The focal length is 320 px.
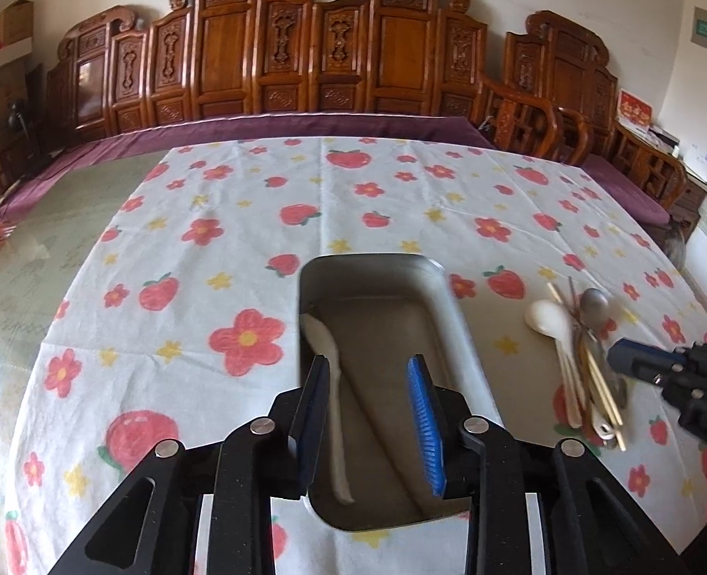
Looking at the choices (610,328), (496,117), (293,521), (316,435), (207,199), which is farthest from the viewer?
(496,117)

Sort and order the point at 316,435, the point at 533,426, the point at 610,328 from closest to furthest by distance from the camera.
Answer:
the point at 316,435
the point at 533,426
the point at 610,328

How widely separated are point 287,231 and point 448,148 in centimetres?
42.7

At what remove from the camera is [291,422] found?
8.6 cm

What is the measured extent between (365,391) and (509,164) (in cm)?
58.5

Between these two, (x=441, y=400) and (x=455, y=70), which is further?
(x=455, y=70)

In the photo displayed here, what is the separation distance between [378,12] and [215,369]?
1.304 m

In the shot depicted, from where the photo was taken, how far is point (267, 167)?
19.70 inches

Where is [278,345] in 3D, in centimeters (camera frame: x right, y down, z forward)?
(-6.5, 5.0, 27.0)

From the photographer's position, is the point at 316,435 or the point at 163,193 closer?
the point at 316,435

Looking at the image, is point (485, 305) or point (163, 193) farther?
point (163, 193)

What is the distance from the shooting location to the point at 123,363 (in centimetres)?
23.8

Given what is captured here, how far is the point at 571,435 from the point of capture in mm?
212

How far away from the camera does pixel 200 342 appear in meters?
0.265

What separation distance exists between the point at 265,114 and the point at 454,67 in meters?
0.767

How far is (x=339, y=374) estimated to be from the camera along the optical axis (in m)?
0.243

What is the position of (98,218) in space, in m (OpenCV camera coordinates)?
(-0.417, -0.108, 0.396)

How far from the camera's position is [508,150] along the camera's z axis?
92.1 cm

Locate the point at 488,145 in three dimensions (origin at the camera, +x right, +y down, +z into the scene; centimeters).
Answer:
(44.7, -47.7, 94.3)

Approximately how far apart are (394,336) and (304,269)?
9.8 cm

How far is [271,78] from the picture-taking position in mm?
1023

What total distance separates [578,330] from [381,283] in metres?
0.212

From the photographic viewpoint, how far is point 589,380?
244mm
